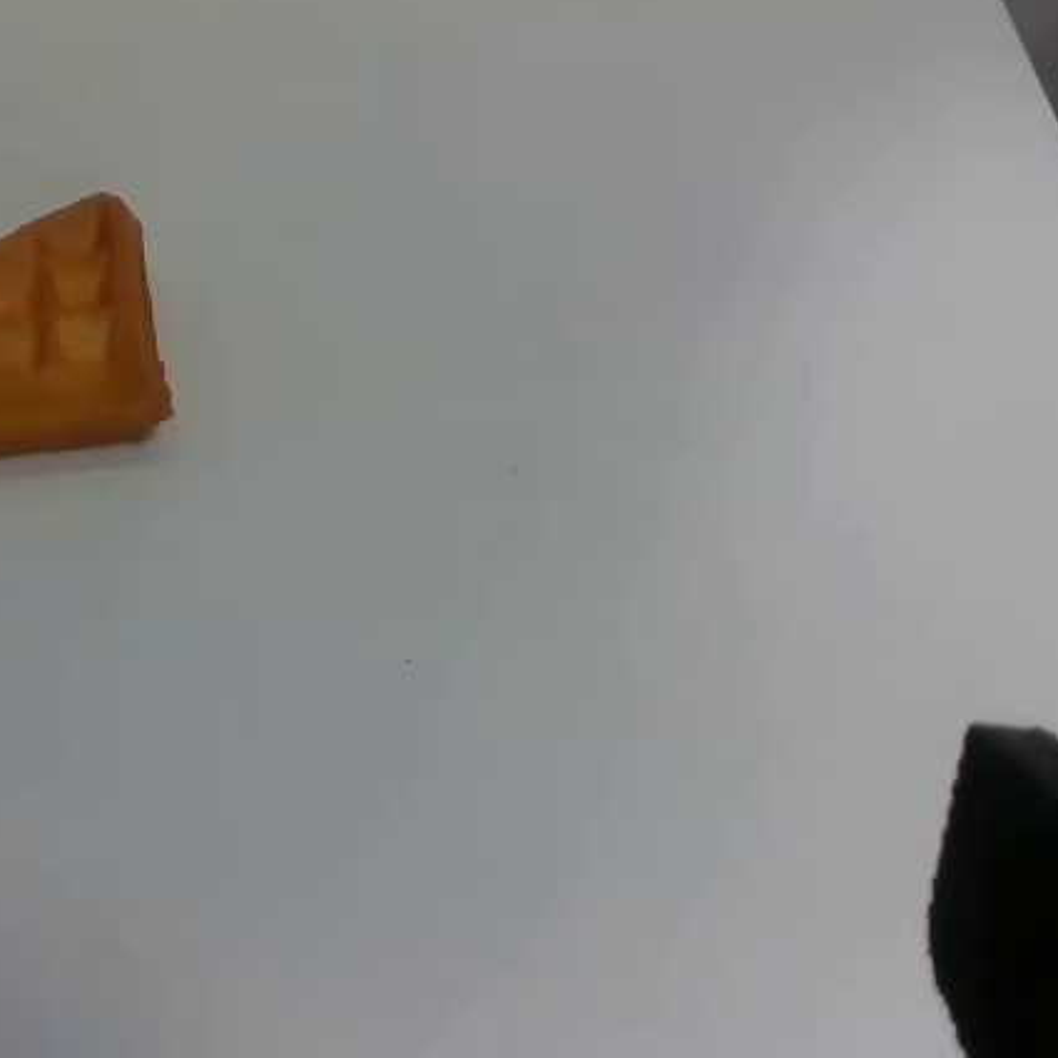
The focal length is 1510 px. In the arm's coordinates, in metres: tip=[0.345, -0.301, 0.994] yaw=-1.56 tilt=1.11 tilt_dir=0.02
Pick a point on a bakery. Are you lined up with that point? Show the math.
Bakery: pixel (31, 339)
Going straight down, the gripper lands: below the image
Error right in the image ≈ -0.094 m
Error up in the image ≈ 0.272 m
Image right, in the arm's axes = (cos(yaw), sin(yaw)) = (cos(-1.56), sin(-1.56)) = (0.011, -1.000)
Image up, in the arm's axes = (-sin(yaw), cos(yaw)) = (1.000, 0.011)
Move = error right × image right + error up × image up = -0.094 × (0.011, -1.000) + 0.272 × (1.000, 0.011) = (0.271, 0.097) m
Target = tip + move = (0.345, -0.301) + (0.271, 0.097) = (0.616, -0.204) m
Length of the move = √(0.271² + 0.097²) = 0.288 m
Lined up (within 0.02 m)? 0.288 ≥ 0.02, so no
